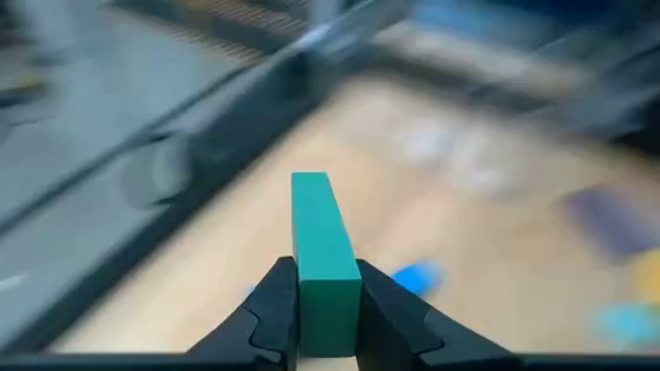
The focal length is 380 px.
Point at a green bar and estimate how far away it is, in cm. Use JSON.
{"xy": [325, 262], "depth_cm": 9.3}
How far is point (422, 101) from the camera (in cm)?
50.6
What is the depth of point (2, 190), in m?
1.559
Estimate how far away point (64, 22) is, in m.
2.616
